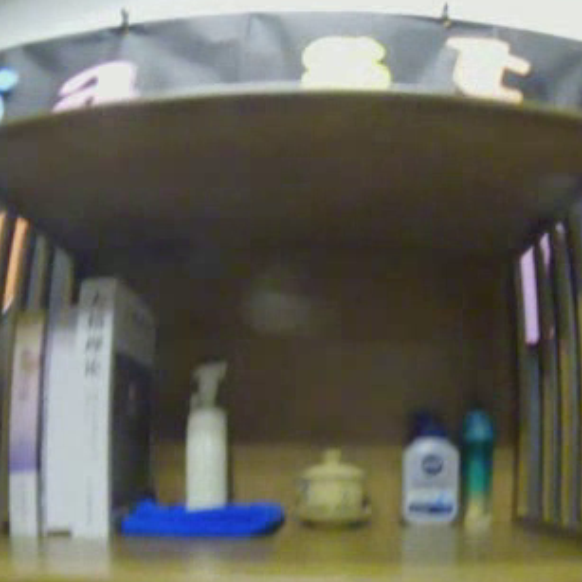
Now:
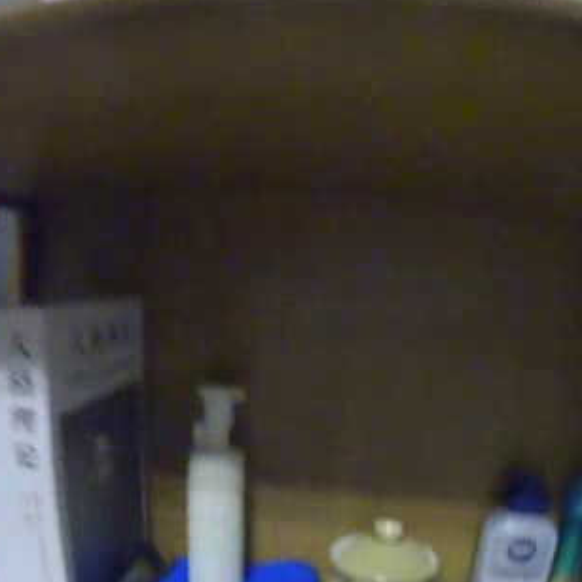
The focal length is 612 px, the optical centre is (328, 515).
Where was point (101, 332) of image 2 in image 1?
[136, 317]
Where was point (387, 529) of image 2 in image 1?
[332, 456]
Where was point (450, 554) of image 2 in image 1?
[380, 480]
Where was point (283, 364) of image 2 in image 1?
[249, 357]
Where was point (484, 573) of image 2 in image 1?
[408, 488]
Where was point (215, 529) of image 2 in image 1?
[207, 461]
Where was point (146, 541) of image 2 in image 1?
[149, 488]
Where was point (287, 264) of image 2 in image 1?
[252, 291]
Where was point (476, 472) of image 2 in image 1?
[393, 424]
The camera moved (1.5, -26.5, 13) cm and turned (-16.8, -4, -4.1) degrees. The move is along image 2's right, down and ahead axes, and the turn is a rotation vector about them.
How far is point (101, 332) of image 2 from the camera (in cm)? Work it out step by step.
In image 1: (136, 317)
Lens distortion: too large to triangulate
Depth by eye ~ 37.3 cm
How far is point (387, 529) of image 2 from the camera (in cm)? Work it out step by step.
In image 1: (332, 456)
Lens distortion: too large to triangulate
Depth by eye ~ 46.3 cm
